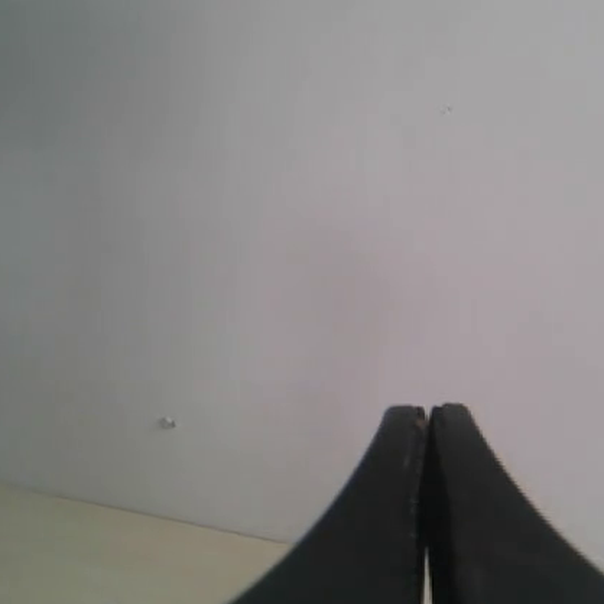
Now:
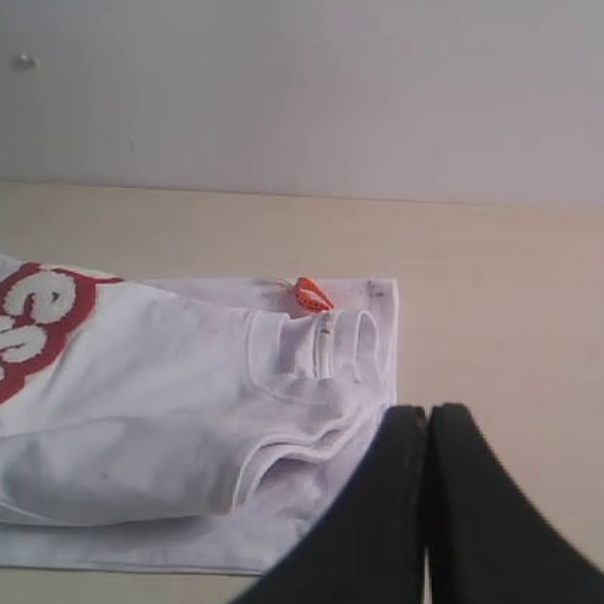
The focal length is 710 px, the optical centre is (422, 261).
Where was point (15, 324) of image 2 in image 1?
out of view
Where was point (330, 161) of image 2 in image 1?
hidden
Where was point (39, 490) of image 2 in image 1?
out of view
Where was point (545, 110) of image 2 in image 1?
[580, 526]
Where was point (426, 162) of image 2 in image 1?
hidden
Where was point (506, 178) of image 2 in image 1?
hidden
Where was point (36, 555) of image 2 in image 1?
out of view
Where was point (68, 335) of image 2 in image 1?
out of view
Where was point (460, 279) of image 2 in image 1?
out of view
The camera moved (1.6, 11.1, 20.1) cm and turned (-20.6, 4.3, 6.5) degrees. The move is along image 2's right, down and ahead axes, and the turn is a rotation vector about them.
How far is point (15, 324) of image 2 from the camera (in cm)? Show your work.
In image 1: out of view, so can't triangulate
Depth by eye ~ 45.6 cm
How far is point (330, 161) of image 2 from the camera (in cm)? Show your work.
In image 1: hidden, so can't triangulate
Depth by eye ~ 68.4 cm
